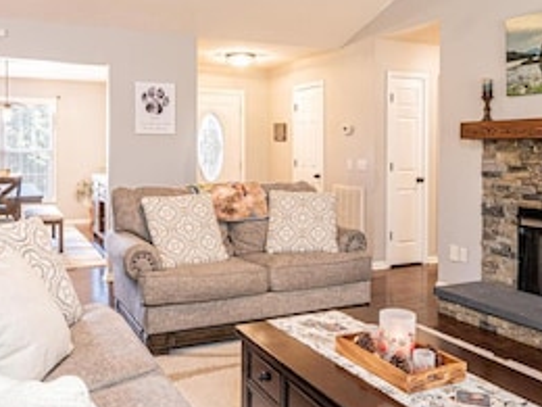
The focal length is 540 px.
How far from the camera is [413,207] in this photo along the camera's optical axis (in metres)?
6.11

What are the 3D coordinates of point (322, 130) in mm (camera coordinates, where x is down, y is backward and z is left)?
(-932, -6676, -621)

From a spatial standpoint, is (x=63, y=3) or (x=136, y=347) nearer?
(x=136, y=347)

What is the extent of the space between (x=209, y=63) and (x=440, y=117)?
132 inches

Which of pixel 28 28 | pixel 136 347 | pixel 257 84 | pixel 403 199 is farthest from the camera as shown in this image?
pixel 257 84

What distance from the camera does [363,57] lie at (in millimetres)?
5817

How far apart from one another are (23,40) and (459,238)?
14.1 ft

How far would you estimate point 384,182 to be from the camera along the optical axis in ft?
19.2

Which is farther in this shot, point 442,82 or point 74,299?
point 442,82

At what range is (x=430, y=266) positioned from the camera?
6.14 m

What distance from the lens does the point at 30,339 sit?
179 cm

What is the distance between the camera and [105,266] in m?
5.79

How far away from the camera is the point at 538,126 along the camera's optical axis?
3.92 metres

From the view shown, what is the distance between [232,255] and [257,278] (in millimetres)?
481

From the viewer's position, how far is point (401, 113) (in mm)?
5906

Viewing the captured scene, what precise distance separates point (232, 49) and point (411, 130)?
7.27 feet

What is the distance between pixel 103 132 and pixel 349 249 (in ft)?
19.7

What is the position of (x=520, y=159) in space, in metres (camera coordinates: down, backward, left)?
(-0.36, -4.23, -1.91)

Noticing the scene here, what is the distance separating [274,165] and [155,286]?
191 inches

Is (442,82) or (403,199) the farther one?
(403,199)

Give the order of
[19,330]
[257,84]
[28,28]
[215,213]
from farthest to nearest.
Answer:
[257,84] → [28,28] → [215,213] → [19,330]

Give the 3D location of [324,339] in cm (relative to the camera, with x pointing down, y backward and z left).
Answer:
(55, -231, -21)

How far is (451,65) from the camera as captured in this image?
15.6 ft
